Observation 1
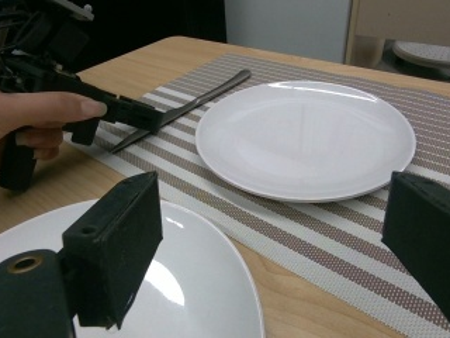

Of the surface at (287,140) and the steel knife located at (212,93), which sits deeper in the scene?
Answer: The more distant is the steel knife located at (212,93).
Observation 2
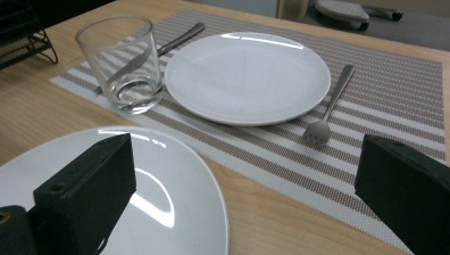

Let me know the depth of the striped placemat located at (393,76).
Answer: Roughly 31.9 centimetres.
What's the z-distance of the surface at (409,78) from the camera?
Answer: Its depth is about 31.7 centimetres.
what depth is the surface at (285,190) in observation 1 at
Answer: Roughly 23.4 centimetres from the viewpoint.
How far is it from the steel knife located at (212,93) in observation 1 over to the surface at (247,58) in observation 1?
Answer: My estimate is 14.3 centimetres.
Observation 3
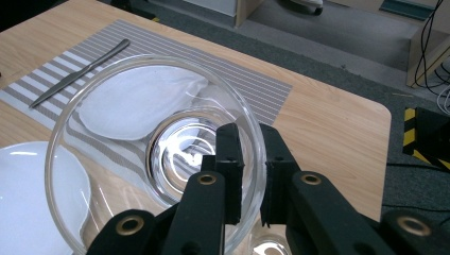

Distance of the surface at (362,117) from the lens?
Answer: Roughly 40.5 centimetres from the viewpoint.
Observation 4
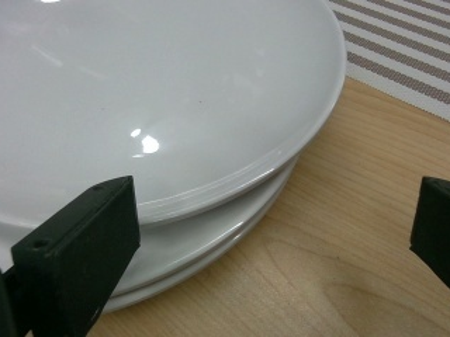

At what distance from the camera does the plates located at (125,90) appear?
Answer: Close to 17.2 centimetres.
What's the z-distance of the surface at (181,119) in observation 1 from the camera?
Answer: Somewhere near 35.8 centimetres.
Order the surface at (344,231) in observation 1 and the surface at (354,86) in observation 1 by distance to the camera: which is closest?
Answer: It's the surface at (344,231) in observation 1.
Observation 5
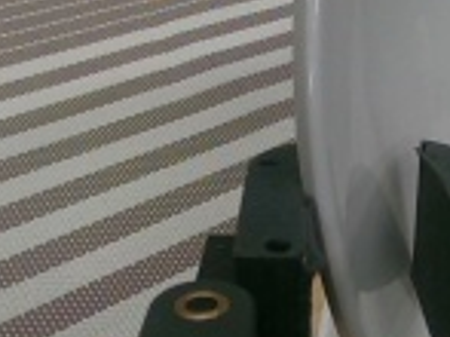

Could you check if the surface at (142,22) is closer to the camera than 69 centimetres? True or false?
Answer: true
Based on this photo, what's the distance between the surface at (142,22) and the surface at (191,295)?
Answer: Somewhere around 26.7 centimetres.
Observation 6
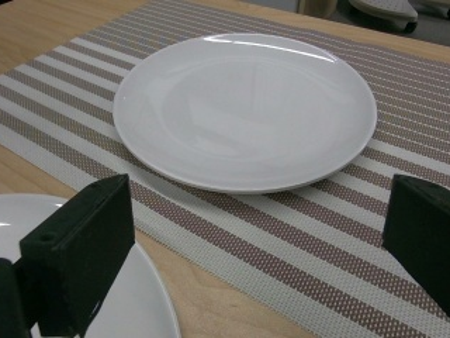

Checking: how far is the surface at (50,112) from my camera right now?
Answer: About 26.0 centimetres.
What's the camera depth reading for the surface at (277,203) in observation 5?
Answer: The camera is 8.9 centimetres from the surface at (277,203) in observation 5.
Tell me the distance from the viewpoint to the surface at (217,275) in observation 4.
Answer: The camera is 11.9 centimetres from the surface at (217,275) in observation 4.
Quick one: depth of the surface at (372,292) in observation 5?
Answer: Roughly 9.7 centimetres.
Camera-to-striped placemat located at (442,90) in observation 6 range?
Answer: The camera is 26.8 centimetres from the striped placemat located at (442,90) in observation 6.
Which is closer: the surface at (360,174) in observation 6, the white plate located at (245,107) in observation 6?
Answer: The closer one is the surface at (360,174) in observation 6.
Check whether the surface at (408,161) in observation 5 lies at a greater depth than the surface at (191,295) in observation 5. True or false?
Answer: true
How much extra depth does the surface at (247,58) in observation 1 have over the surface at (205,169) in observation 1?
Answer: 21.0 centimetres.
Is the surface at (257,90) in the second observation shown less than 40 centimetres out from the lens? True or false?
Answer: true
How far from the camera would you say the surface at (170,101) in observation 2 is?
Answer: Around 29.3 centimetres.
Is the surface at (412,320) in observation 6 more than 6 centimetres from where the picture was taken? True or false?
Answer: true
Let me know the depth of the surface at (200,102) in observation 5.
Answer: It's about 27.9 centimetres away.
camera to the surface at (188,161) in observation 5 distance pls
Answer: Around 25.3 centimetres.
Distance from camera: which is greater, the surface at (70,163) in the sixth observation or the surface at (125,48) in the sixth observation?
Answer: Looks like the surface at (125,48) in the sixth observation.
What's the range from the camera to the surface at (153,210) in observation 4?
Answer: About 9.8 centimetres from the camera.
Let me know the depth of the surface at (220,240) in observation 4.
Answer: Roughly 10.5 centimetres from the viewpoint.
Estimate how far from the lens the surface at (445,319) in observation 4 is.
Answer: I'd estimate 10.6 centimetres.
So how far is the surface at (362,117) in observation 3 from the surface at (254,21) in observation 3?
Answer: Looks like 146.9 centimetres.
